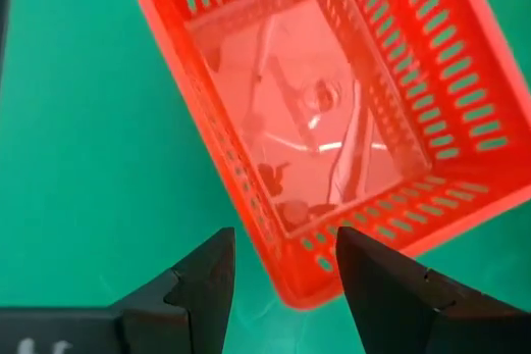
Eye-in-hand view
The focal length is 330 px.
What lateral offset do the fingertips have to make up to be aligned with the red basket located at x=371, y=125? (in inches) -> 1.9 inches right.
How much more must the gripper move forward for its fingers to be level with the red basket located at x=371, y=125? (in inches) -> Approx. 2.9 inches.
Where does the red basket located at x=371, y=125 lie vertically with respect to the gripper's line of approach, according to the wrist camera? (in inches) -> 0.9 inches up.
